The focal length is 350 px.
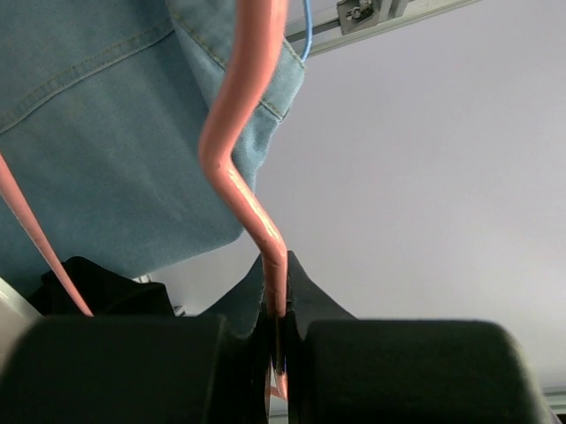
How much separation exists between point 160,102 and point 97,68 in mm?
55

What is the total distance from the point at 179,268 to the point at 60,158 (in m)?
0.427

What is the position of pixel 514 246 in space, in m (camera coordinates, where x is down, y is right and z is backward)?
(0.053, 0.383, -0.569)

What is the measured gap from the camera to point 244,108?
0.059m

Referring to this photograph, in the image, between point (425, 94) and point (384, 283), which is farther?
point (384, 283)

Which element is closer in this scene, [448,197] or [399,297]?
[448,197]

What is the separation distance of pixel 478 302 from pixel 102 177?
0.630m

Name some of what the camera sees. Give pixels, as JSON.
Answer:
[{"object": "hanger", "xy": [216, 148]}]

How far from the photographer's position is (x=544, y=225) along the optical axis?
0.549 meters

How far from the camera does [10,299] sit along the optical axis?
234mm

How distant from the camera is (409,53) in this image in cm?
47.8

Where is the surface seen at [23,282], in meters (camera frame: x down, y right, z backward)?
(0.062, -0.240, -0.313)

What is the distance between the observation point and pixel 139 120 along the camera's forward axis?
269 millimetres

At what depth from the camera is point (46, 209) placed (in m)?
0.311

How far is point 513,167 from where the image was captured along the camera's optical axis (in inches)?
20.42

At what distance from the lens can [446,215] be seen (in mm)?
564

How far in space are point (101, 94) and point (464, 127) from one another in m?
0.475

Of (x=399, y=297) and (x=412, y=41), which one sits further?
(x=399, y=297)
